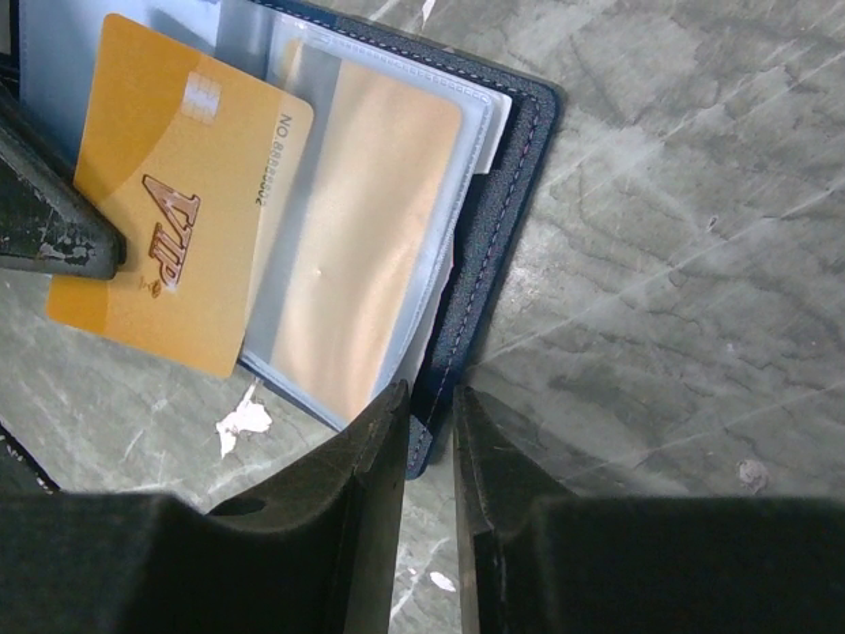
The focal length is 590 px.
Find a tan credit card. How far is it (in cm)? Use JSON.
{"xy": [193, 129], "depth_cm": 14.9}
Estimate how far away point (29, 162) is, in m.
0.145
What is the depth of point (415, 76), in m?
0.131
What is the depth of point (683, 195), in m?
0.116
